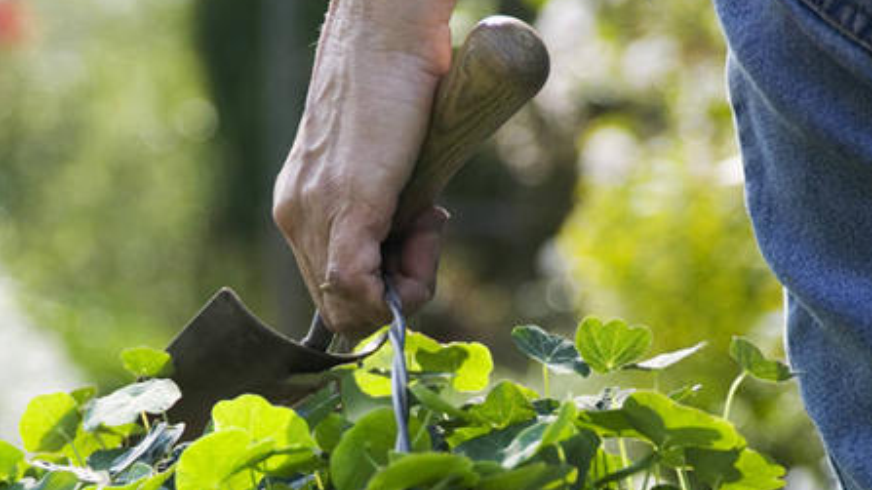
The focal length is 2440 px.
**Question:** Let me know whether the green leaf seen at 242,449 is farther from the camera than 200 centimeters.
A) Yes B) No
**Answer:** B) No

**Question:** how far is the wooden trowel handle seen at 463,120 from the green leaf seen at 242,449 in real life
A) 10.1 centimeters B) 17.7 centimeters C) 31.0 centimeters D) 54.3 centimeters
**Answer:** B) 17.7 centimeters

**Question:** How far is the spot at pixel 369,198 located from the garden trowel seen at 445,145?
A) 1.7 centimeters B) 18.3 centimeters C) 8.3 centimeters D) 3.8 centimeters
**Answer:** D) 3.8 centimeters

**Question:** How far would I have to move to get from the spot at pixel 346,106 to the spot at pixel 863,371 in a straight line?
A) 39.3 centimeters B) 23.2 centimeters
**Answer:** B) 23.2 centimeters

**Question:** So how far away from us is the garden trowel seen at 445,145 in this picture?
A) 860.4 centimeters B) 417.2 centimeters C) 98.1 centimeters D) 202.3 centimeters
**Answer:** C) 98.1 centimeters

